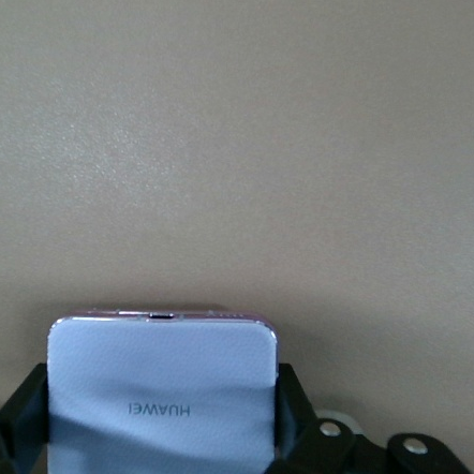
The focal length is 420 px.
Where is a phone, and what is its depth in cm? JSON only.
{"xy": [159, 393], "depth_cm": 12.7}
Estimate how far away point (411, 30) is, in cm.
15.9
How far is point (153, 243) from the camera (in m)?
0.154
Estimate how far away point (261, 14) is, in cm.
15.7
